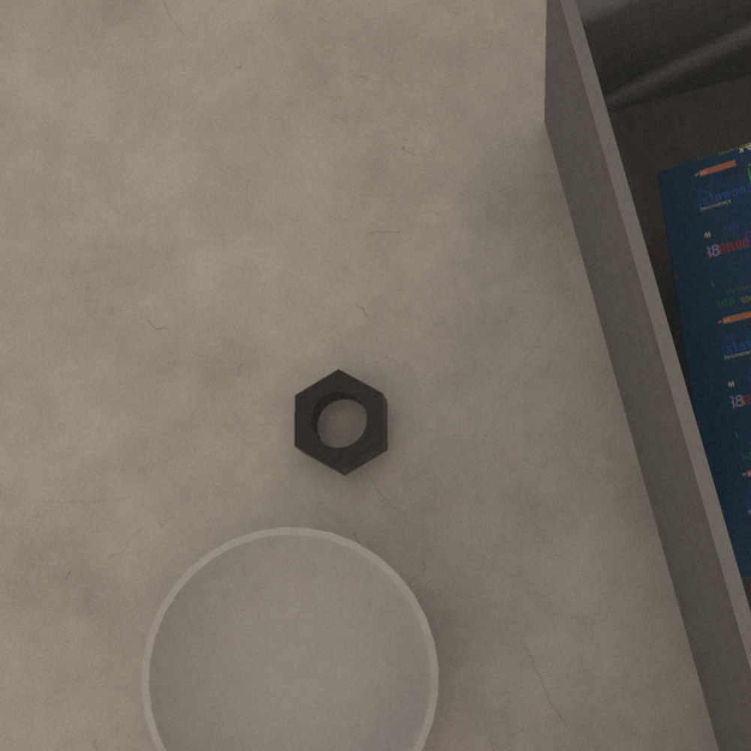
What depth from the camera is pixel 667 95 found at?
2.236 ft

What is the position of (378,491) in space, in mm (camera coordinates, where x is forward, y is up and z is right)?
(669, -51, 1)

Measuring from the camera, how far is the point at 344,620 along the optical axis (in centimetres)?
65.6

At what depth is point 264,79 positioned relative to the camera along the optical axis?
0.708 metres

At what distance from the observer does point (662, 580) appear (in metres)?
0.649

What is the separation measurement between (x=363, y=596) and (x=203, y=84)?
250 mm

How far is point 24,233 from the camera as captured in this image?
707mm

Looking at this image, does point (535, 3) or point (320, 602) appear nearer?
point (320, 602)

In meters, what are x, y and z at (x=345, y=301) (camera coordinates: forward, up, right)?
(0.685, 0.033, -0.013)

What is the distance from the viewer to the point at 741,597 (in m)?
0.480

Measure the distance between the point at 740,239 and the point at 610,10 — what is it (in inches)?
3.90

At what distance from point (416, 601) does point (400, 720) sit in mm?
58

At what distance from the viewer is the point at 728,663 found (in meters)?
0.526

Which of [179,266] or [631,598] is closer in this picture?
[631,598]

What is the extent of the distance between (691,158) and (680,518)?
192 mm

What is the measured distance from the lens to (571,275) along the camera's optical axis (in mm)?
677

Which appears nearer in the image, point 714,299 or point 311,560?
point 714,299
